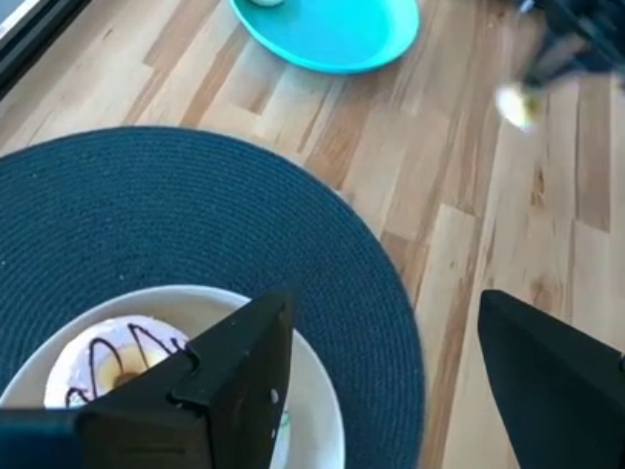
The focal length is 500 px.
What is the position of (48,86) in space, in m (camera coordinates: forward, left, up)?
(0.422, 0.216, 0.121)

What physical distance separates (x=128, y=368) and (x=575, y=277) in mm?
384

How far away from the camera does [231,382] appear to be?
0.069 meters

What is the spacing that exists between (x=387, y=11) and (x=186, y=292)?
389 millimetres

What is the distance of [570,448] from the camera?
0.068 m

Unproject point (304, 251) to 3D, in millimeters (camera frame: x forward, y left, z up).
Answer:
(400, 5, -13)

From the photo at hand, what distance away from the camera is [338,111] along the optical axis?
476mm

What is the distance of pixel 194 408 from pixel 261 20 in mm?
505

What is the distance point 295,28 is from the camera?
20.17 inches

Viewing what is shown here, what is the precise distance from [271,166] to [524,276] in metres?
0.246

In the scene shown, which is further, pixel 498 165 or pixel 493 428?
pixel 498 165

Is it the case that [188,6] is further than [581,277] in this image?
Yes

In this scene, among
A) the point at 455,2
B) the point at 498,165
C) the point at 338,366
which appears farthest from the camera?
the point at 455,2

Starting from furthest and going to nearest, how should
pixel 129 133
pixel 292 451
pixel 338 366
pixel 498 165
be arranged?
pixel 498 165
pixel 129 133
pixel 338 366
pixel 292 451

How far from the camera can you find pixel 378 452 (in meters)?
0.344

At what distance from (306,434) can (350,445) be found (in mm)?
38

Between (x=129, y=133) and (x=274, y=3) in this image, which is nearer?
(x=129, y=133)

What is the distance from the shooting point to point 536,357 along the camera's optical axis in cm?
7.7

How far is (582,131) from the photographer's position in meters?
0.539

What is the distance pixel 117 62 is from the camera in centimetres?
44.8

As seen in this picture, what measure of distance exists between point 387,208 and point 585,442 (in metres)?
0.378

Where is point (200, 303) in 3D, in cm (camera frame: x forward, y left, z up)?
(34.3, 7.5, -4.6)

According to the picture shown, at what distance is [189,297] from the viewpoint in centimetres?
33.9
